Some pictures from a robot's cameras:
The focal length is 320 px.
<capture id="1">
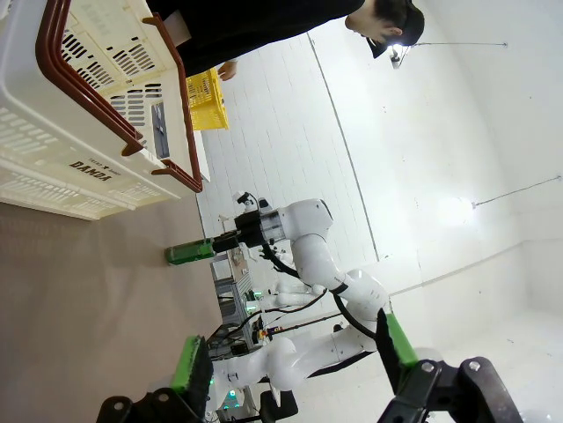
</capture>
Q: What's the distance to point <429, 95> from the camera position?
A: 4.15 m
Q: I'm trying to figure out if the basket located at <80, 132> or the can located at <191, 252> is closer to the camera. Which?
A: the basket
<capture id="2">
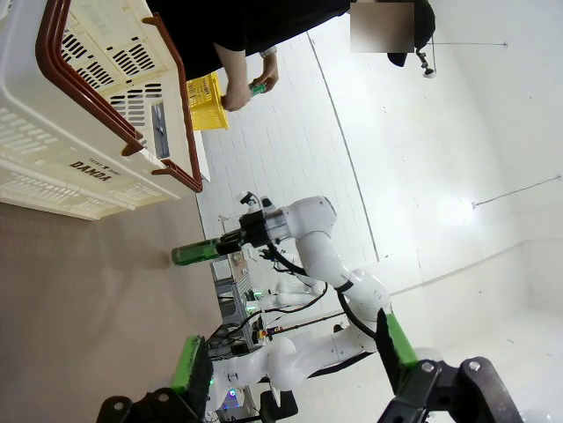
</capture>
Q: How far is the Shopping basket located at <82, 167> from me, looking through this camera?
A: 0.27 m
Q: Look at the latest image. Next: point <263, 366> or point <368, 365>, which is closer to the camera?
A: point <263, 366>
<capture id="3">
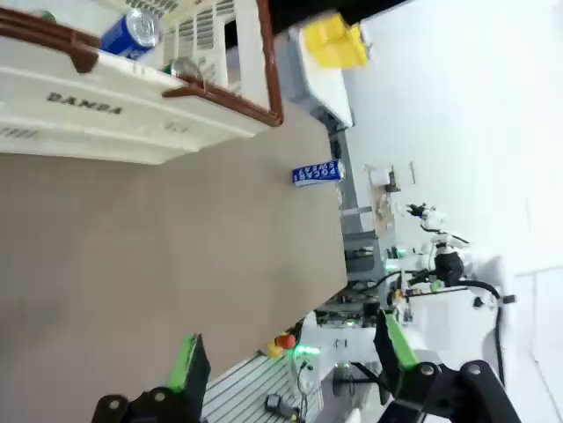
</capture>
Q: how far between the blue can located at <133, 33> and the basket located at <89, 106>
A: 0.09 m
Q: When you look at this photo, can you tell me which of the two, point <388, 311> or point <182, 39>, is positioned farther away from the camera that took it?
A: point <388, 311>
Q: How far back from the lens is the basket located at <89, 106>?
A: 0.21 m
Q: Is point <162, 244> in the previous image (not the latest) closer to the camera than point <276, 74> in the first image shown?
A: yep
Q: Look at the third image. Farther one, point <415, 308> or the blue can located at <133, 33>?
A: point <415, 308>
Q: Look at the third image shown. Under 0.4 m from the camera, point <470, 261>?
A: nope
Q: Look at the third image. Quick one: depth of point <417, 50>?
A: 3.73 m
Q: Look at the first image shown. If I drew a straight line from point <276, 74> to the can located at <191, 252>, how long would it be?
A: 4.21 m
